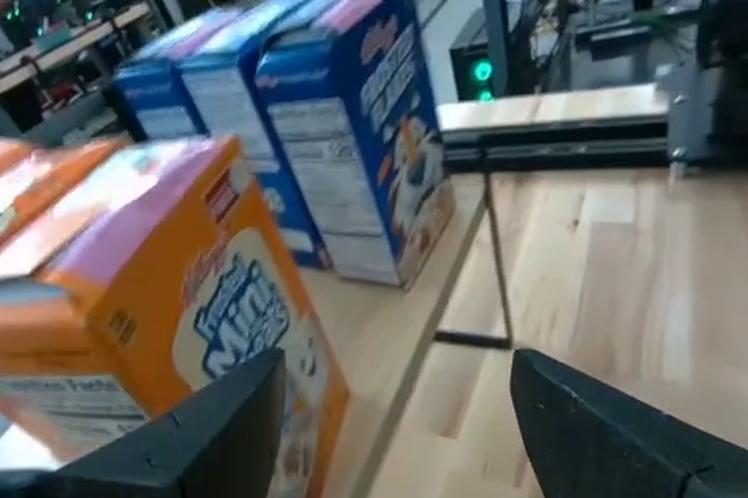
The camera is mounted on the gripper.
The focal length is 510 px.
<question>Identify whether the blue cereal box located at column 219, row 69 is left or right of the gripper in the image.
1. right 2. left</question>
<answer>2</answer>
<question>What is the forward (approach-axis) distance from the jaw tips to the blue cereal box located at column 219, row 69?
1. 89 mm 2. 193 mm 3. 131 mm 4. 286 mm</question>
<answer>3</answer>
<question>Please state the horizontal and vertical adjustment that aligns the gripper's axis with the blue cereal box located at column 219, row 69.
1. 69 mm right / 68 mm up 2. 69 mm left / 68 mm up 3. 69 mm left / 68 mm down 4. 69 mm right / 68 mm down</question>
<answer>2</answer>
